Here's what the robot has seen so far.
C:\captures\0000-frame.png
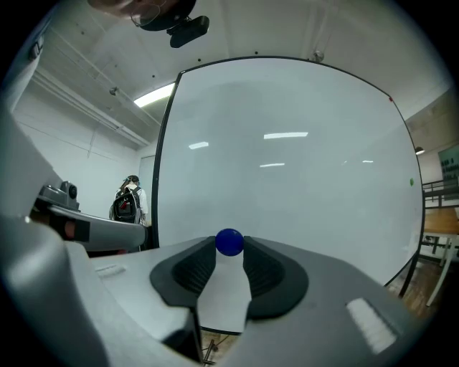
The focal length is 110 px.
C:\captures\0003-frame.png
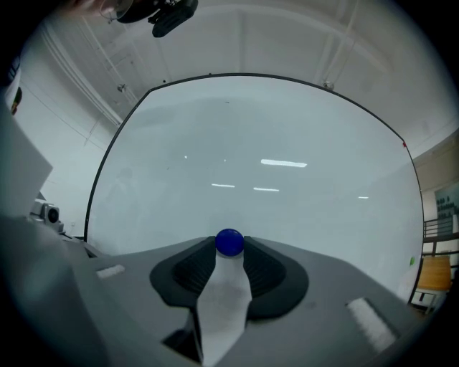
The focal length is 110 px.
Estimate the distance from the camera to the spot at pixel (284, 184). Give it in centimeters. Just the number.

13.5

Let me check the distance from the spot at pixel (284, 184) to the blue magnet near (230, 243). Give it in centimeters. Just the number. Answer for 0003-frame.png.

10.0

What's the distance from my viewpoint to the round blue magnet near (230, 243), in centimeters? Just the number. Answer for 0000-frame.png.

10.2

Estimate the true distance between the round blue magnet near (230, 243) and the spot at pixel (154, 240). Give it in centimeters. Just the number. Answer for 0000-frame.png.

22.9

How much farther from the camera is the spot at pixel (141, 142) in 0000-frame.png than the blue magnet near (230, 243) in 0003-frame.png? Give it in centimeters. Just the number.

203.5

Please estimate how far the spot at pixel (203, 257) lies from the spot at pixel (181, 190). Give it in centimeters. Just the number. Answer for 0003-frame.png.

9.4

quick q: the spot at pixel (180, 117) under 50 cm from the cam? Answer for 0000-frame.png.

yes

